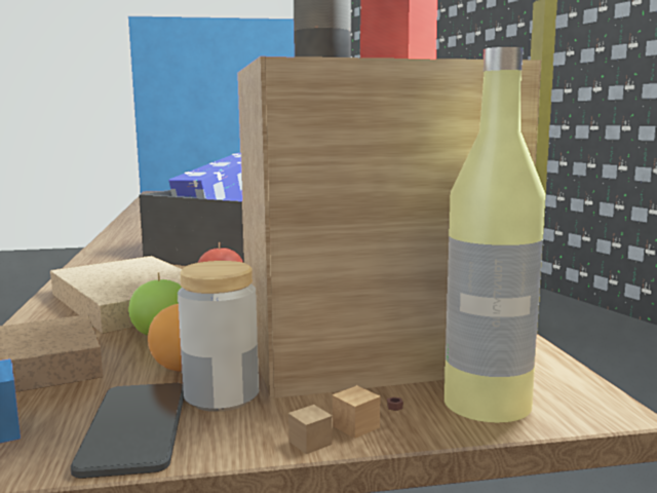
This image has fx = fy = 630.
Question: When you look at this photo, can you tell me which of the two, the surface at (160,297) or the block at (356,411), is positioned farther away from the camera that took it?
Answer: the surface at (160,297)

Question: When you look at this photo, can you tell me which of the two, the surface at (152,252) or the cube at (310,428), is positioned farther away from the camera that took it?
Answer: the surface at (152,252)

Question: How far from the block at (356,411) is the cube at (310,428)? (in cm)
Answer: approx. 4.2 centimetres

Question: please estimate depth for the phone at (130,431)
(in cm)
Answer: approx. 49.6 centimetres

